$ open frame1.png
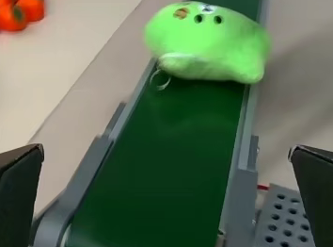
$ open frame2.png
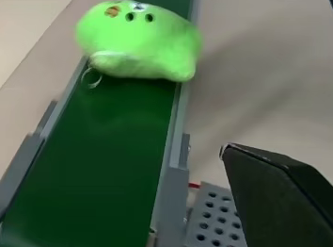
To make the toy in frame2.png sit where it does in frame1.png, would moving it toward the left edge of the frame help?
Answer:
no
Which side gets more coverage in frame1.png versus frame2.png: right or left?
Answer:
left
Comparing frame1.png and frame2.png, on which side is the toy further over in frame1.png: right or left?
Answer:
right
